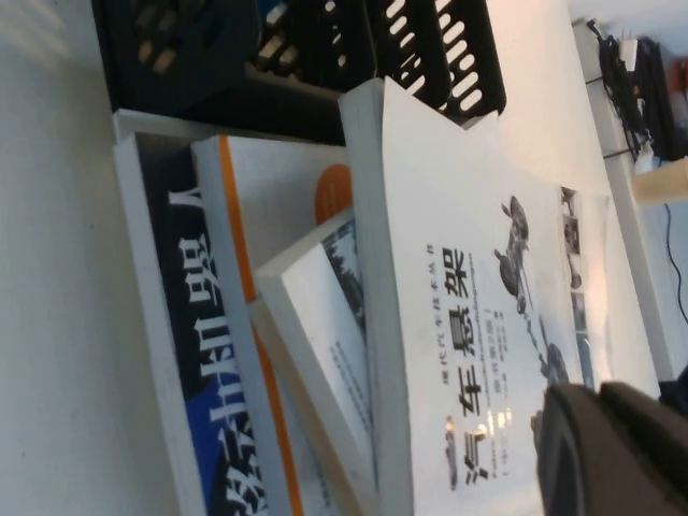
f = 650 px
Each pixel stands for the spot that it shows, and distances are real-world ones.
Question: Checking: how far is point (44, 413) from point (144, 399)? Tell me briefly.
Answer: As the crow flies, point (44, 413) to point (144, 399) is 4.9 centimetres.

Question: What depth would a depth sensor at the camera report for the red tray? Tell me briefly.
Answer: I don't see a red tray.

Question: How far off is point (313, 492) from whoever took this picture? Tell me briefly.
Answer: The depth of point (313, 492) is 28.6 centimetres.

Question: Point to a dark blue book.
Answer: (183, 321)

